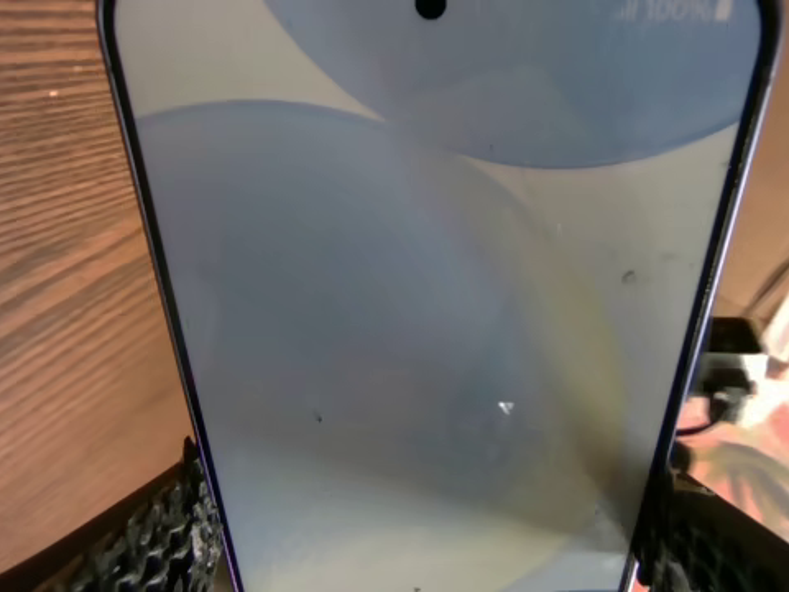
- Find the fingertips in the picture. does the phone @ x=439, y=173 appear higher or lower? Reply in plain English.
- In the picture, the phone @ x=439, y=173 appears higher than the fingertips.
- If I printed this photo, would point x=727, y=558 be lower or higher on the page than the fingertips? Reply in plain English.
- In the photo, point x=727, y=558 appears lower than the fingertips.
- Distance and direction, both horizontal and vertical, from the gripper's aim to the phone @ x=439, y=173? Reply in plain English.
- Correction is 0.1 cm to the right and 5.7 cm up.
